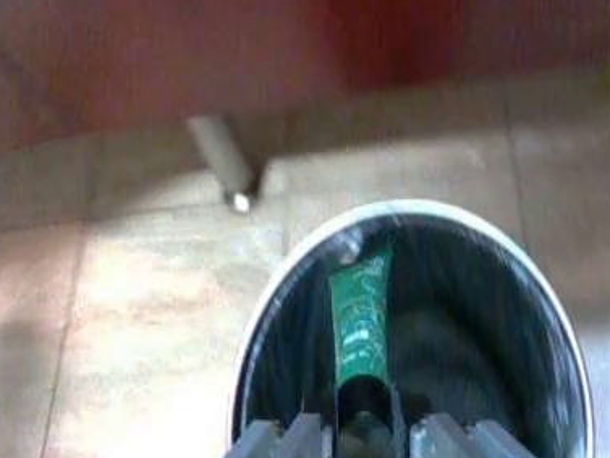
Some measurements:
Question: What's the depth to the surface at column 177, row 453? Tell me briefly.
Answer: Somewhere near 0.678 m.

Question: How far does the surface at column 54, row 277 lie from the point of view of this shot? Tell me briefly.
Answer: 0.813 m.

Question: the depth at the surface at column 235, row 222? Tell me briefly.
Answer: It's 0.783 m away.

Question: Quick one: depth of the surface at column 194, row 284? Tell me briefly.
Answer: Close to 0.760 m.

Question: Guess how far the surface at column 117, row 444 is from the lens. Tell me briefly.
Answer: Its depth is about 0.702 m.

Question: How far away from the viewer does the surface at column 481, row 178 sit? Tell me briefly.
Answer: The depth is 0.718 m.

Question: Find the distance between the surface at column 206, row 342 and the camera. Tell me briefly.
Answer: Approximately 0.725 m.

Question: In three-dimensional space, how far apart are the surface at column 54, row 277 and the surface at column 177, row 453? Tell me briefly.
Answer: About 0.300 m apart.

